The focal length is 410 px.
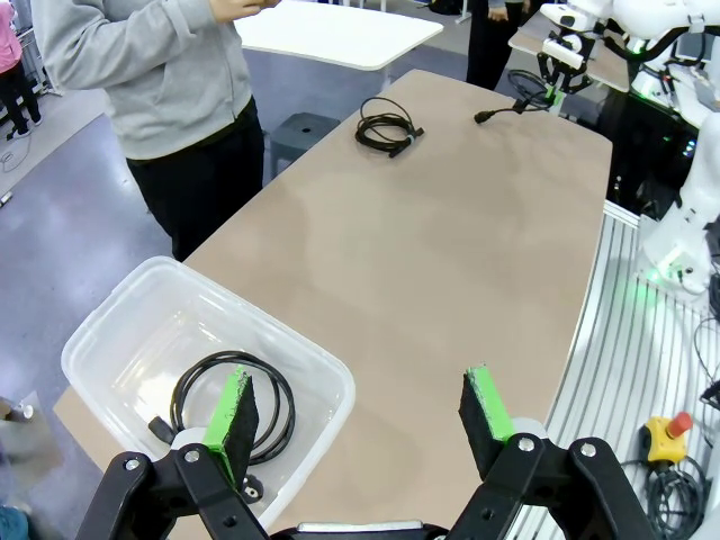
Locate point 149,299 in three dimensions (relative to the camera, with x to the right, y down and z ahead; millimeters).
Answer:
(-282, 29, 505)

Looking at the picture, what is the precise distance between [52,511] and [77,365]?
1.334 m

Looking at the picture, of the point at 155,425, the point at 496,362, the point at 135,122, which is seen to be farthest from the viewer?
the point at 135,122

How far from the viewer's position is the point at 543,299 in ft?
1.956

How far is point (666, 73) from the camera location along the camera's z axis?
1368mm

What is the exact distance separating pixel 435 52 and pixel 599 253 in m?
2.812

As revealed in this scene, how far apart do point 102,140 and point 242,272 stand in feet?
8.656

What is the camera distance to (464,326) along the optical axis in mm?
570

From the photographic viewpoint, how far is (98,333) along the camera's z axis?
0.446 m

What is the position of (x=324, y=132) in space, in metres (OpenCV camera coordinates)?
(-0.140, -0.621, 1.660)

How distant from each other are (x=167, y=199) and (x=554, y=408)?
86.2 cm

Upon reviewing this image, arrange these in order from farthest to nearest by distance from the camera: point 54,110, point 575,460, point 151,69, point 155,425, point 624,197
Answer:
point 54,110 → point 624,197 → point 151,69 → point 155,425 → point 575,460

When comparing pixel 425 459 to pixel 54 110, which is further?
pixel 54 110

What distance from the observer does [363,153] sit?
80.6 cm

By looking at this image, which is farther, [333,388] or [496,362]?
[496,362]

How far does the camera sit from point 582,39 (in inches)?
23.30

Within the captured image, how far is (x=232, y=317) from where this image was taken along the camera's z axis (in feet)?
1.587

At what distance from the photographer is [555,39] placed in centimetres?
60.2

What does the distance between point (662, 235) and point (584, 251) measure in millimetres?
336

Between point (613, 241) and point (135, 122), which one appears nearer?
point (135, 122)

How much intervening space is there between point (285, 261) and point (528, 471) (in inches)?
22.89

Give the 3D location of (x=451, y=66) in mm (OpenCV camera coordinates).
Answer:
(730, -1637, 2822)

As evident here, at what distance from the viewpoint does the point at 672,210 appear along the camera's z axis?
74.1 centimetres
